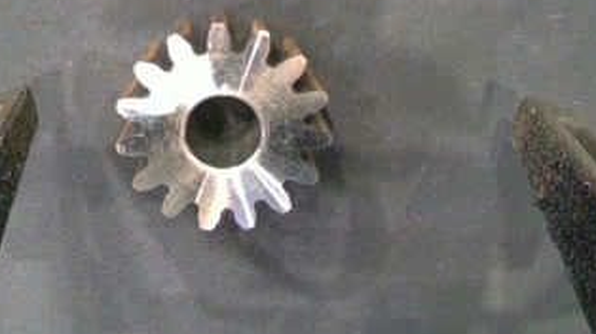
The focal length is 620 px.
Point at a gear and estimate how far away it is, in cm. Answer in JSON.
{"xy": [226, 128], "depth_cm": 13.1}
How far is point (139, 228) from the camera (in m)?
0.155
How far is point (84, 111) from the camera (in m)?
0.146
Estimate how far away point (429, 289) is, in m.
0.161
